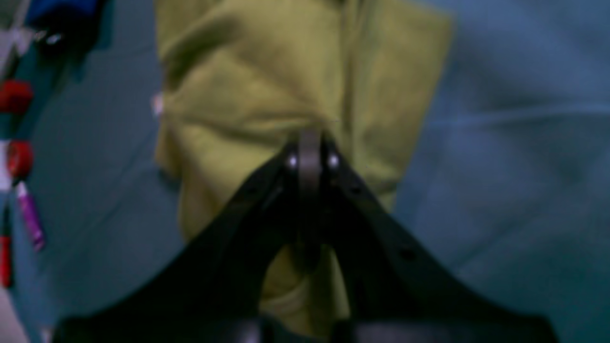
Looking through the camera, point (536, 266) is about 14cm away.
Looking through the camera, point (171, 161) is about 21cm away.
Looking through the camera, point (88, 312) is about 29cm away.
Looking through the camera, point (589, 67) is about 14cm away.
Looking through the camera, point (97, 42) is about 28cm away.
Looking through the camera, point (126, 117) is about 26cm away.
